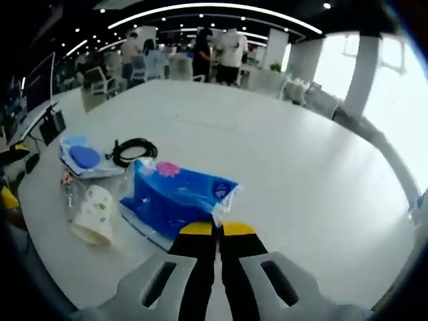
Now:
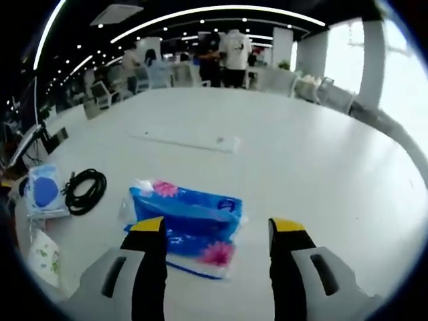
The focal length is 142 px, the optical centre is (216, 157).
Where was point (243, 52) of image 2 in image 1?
[238, 50]
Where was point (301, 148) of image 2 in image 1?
[286, 137]
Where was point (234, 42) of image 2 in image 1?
[231, 41]
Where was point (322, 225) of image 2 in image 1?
[300, 179]
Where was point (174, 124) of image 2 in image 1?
[194, 112]
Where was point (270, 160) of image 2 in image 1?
[266, 142]
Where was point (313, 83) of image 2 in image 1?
[302, 87]
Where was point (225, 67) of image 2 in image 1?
[219, 63]
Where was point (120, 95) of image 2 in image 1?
[115, 81]
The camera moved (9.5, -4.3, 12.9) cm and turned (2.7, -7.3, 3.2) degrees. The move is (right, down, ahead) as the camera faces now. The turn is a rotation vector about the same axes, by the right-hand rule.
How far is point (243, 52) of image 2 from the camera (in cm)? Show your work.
Same point in image 1: (238, 50)
Lens distortion: too large to triangulate
Depth by eye ≈ 176.5 cm
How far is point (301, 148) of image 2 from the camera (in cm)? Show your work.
Same point in image 1: (286, 137)
Lens distortion: too large to triangulate
Depth by eye ≈ 29.2 cm
